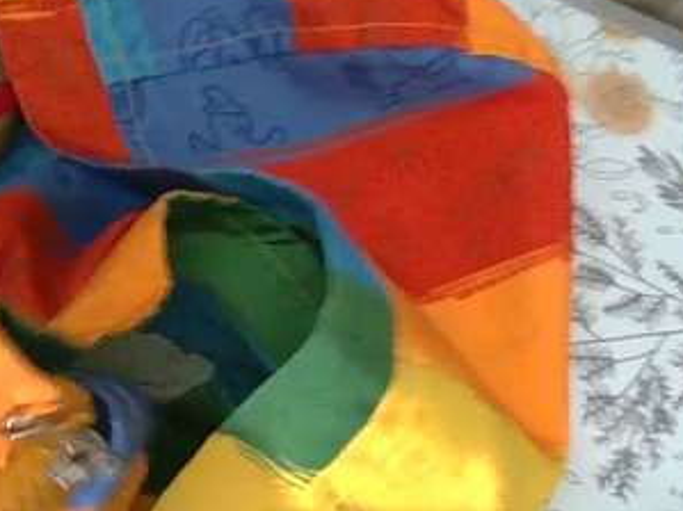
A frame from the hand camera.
Where along the depth axis is the spot at (375, 204), counting from the camera?
=> From where the picture was taken, the spot at (375, 204) is about 27.2 centimetres away.
If you measured from the camera, would the spot at (398, 482) or the spot at (177, 26) be closer?
=> Out of the spot at (398, 482) and the spot at (177, 26), closest to the camera is the spot at (398, 482).
Which one is more distant from the lens: the spot at (215, 26) or the spot at (272, 393)?
=> Looking at the spot at (215, 26) and the spot at (272, 393), the one further back is the spot at (215, 26).
Measure the spot at (177, 26) to the spot at (375, 204), straight line.
=> From the spot at (177, 26) to the spot at (375, 204) it is 8.0 centimetres.
Depth comparison between the spot at (1, 65) and the spot at (334, 507): which is farther?
=> Out of the spot at (1, 65) and the spot at (334, 507), the one further from the camera is the spot at (1, 65).
Now find how far the spot at (272, 393) is from the spot at (334, 507).
=> distance from the spot at (334, 507) to the spot at (272, 393) is roughly 3.6 centimetres
